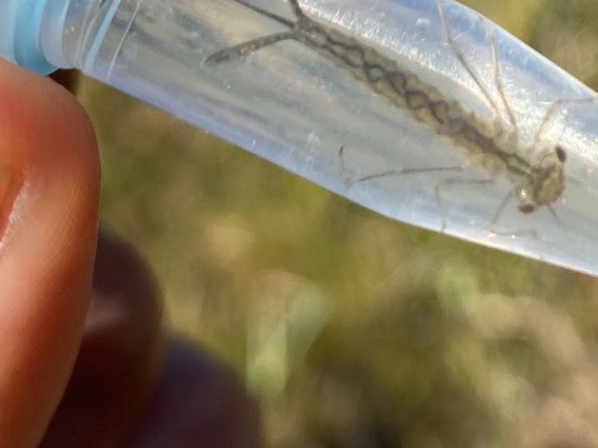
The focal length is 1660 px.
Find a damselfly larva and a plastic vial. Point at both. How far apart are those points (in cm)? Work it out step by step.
Damselfly larva: at (423, 97), depth ≈ 7.5 cm
Plastic vial: at (279, 39), depth ≈ 7.5 cm
Difference across the image ≈ 0.7 cm
Depth difference = 7.5 - 7.5 = 0.0 cm
Straight-line distance = √(difference across the image² + depth difference²) = √(0.7² + 0.0²) = 0.7 cm
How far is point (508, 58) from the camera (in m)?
0.08
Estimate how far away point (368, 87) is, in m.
0.07
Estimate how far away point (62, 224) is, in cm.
7.9
